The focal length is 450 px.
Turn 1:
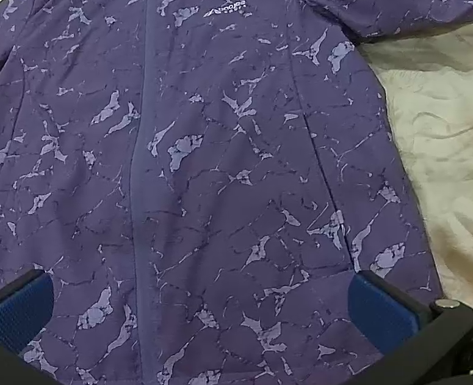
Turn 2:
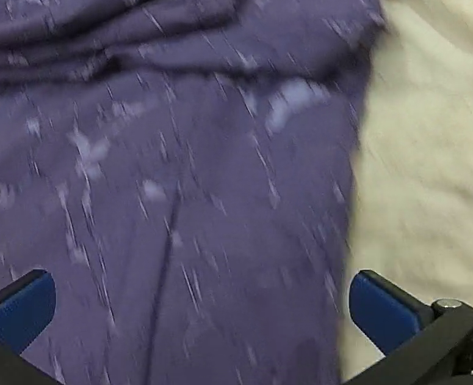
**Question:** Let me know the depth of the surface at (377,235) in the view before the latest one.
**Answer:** Looking through the camera, the surface at (377,235) in the view before the latest one is about 34.8 cm away.

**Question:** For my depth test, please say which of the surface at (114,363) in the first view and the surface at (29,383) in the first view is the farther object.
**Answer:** Between the surface at (114,363) in the first view and the surface at (29,383) in the first view, the object deeper in the scene is the surface at (114,363) in the first view.

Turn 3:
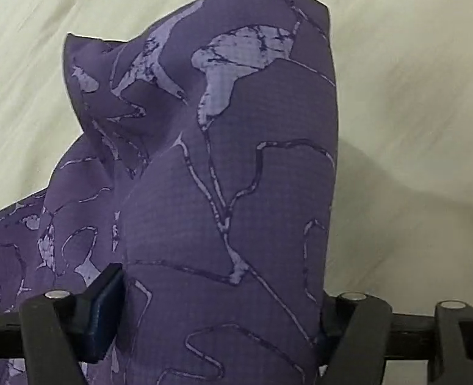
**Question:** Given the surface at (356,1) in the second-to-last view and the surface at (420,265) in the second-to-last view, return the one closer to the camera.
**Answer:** Between the surface at (420,265) in the second-to-last view and the surface at (356,1) in the second-to-last view, the nearer to the camera turns out to be the surface at (420,265) in the second-to-last view.

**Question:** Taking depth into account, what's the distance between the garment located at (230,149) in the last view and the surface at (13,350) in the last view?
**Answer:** Measured in 3D, the distance from the garment located at (230,149) in the last view to the surface at (13,350) in the last view is 7.0 cm.

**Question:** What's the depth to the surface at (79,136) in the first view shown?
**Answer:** The camera sees the surface at (79,136) in the first view shown at a depth of 41.1 cm.

